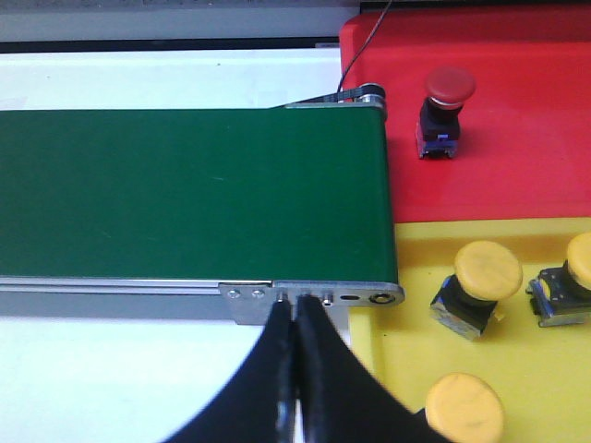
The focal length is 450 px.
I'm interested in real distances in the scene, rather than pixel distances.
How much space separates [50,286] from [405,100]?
0.35 meters

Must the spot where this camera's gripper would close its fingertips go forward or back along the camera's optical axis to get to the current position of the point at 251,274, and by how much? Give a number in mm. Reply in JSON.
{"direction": "forward", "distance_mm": 165}

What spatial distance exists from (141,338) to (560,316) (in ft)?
0.95

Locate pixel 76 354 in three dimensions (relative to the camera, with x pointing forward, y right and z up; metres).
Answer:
(0.333, -0.157, -0.105)

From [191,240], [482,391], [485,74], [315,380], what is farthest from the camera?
[485,74]

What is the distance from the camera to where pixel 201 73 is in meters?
0.49

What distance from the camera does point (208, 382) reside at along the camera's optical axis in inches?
12.47

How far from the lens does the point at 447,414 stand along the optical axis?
0.22 metres

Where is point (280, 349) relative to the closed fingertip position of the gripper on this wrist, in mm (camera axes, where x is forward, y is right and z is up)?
(-30, -5, 6)

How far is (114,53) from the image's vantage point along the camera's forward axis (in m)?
0.52

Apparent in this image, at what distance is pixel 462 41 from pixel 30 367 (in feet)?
1.61

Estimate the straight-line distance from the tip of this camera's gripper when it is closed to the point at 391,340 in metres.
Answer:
0.22

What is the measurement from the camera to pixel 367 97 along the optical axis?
35.8 cm

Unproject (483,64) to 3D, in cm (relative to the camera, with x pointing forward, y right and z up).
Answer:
(46.9, 19.5, 15.0)

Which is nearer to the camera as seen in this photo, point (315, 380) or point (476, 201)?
point (315, 380)

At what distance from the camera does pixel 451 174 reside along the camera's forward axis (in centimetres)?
39.3

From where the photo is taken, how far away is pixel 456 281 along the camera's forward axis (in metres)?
0.28

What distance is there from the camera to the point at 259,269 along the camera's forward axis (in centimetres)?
28.3

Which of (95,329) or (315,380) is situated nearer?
(315,380)

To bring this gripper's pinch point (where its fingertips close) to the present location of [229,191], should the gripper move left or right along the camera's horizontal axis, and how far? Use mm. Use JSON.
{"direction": "left", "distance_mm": 47}

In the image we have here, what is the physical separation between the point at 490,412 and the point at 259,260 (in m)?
0.15

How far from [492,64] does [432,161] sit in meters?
0.15

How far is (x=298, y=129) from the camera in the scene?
0.34 metres

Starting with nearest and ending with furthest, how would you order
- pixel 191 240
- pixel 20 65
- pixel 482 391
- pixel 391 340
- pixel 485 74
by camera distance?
pixel 482 391 < pixel 191 240 < pixel 391 340 < pixel 485 74 < pixel 20 65

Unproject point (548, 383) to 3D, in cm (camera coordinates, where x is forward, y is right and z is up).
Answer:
(29.8, 16.6, -11.2)

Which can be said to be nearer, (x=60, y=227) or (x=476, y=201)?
(x=60, y=227)

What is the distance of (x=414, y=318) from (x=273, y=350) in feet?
0.86
